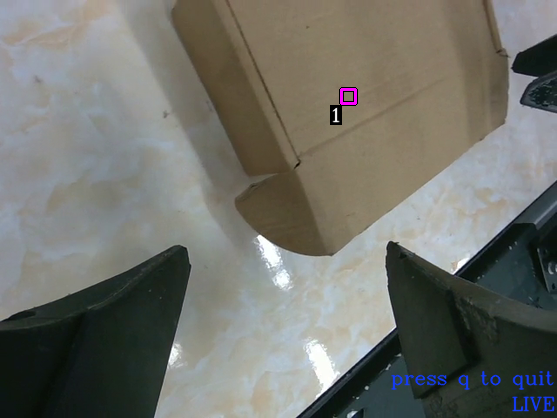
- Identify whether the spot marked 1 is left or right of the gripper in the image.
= right
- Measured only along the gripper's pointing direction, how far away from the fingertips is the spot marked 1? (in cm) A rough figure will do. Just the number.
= 6
